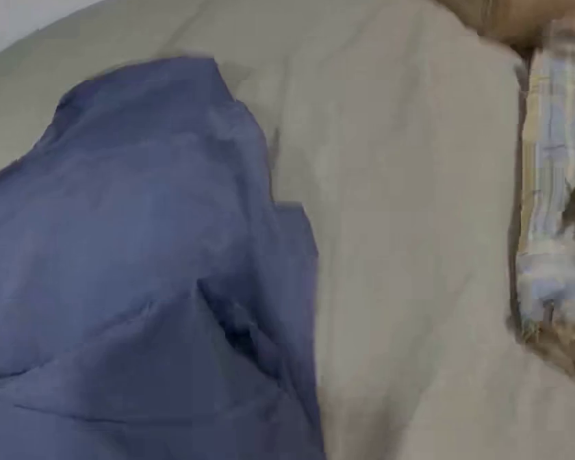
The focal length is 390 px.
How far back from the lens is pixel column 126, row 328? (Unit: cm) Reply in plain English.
Relative to the camera, pixel column 126, row 328 sits at a depth of 21.2 cm.

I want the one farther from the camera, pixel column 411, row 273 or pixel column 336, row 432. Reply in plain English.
Between pixel column 411, row 273 and pixel column 336, row 432, the greater distance from the camera belongs to pixel column 411, row 273.

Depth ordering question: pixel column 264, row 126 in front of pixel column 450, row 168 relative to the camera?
no

